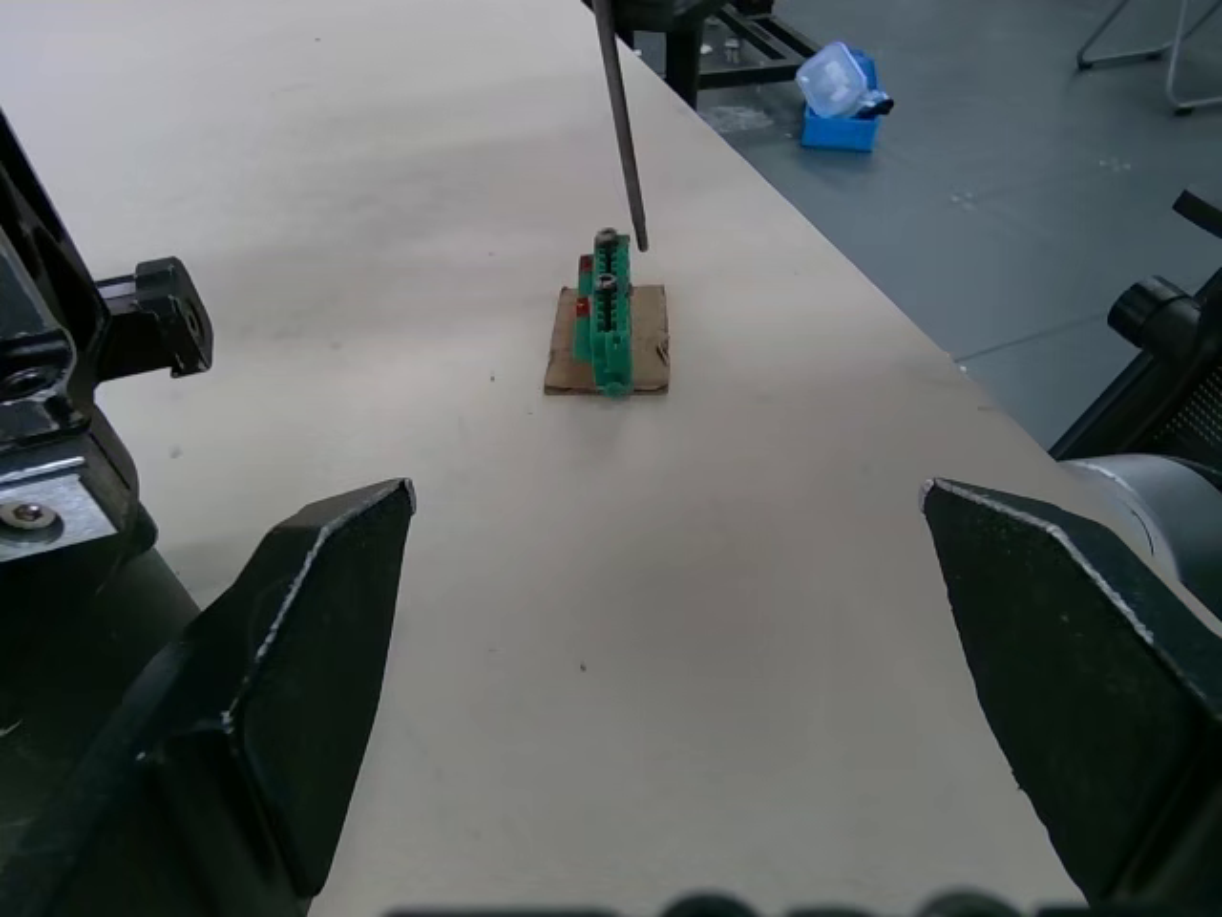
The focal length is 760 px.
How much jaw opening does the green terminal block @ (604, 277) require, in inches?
0.5 inches
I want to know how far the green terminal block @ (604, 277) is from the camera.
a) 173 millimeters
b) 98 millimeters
a
